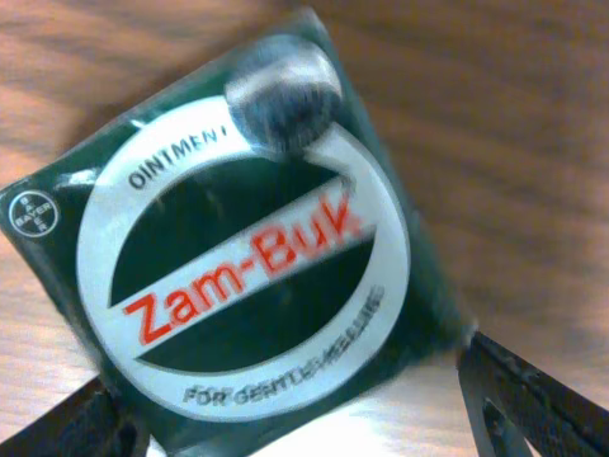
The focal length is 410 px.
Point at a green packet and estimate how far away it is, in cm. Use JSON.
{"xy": [215, 234], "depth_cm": 6.9}
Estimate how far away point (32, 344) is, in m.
0.100
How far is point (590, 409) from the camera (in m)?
0.060
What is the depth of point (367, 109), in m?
0.092
